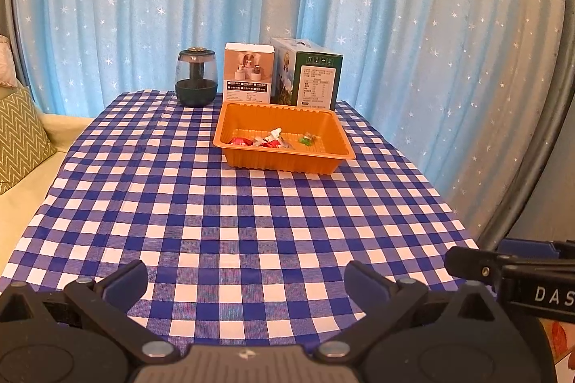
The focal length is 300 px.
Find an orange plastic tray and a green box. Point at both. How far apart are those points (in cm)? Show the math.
Orange plastic tray: at (248, 120), depth ≈ 71.3 cm
Green box: at (307, 70), depth ≈ 69.4 cm
Difference in the image plane ≈ 19.4 cm
Depth difference = 71.3 - 69.4 = 1.9 cm
Straight-line distance = √(difference in the image plane² + depth difference²) = √(19.4² + 1.9²) = 19.5 cm
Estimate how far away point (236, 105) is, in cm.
69.6
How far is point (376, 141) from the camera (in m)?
0.742
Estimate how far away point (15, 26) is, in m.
1.013
